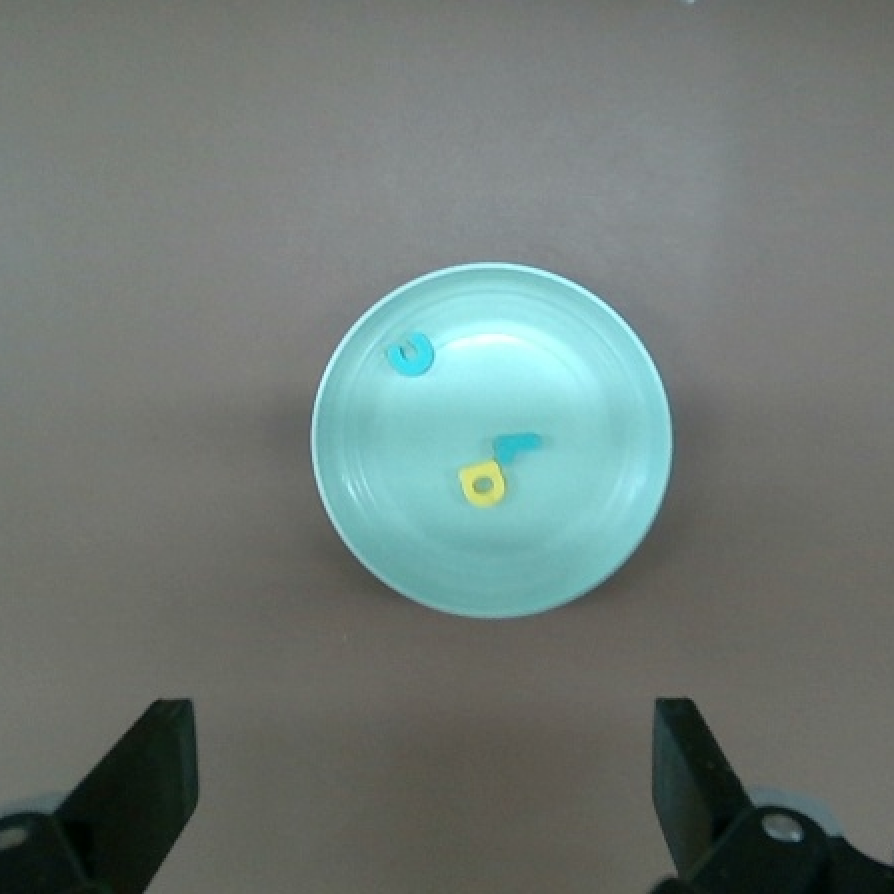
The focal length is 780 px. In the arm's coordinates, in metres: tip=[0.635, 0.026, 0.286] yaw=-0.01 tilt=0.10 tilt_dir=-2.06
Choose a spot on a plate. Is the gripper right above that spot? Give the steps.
Plate: pixel (491, 433)
Spot straight below the gripper: (482, 440)
Error right in the image ≈ 0.005 m
Error up in the image ≈ 0.005 m
Image right, in the arm's axes = (cos(yaw), sin(yaw)) = (cos(-0.01), sin(-0.01)) = (1.000, -0.010)
Image up, in the arm's axes = (-sin(yaw), cos(yaw)) = (0.010, 1.000)
Move = error right × image right + error up × image up = 0.005 × (1.000, -0.010) + 0.005 × (0.010, 1.000) = (0.005, 0.005) m
Goal = tip + move = (0.635, 0.026) + (0.005, 0.005) = (0.640, 0.031) m
Length of the move = √(0.005² + 0.005²) = 0.007 m
Lined up (within 0.02 m)? 0.007 < 0.02, so yes
